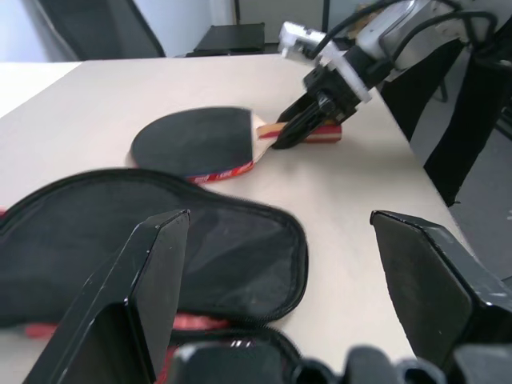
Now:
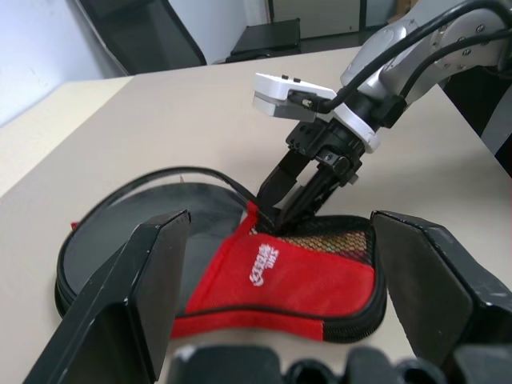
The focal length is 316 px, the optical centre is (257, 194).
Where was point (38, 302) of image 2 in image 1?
out of view
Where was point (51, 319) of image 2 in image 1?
out of view
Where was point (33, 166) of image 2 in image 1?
out of view
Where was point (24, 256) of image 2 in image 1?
out of view
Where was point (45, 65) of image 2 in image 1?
out of view
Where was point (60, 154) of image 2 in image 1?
out of view
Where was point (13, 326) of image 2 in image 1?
out of view
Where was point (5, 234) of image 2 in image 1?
out of view
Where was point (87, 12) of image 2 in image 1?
out of view
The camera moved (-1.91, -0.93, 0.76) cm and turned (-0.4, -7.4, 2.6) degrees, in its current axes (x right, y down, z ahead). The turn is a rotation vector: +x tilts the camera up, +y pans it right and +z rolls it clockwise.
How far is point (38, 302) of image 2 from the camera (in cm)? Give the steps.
Same point in image 1: out of view, so can't triangulate
Depth by eye ≈ 28.1 cm
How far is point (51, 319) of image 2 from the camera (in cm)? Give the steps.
Same point in image 1: out of view, so can't triangulate
Depth by eye ≈ 26.6 cm
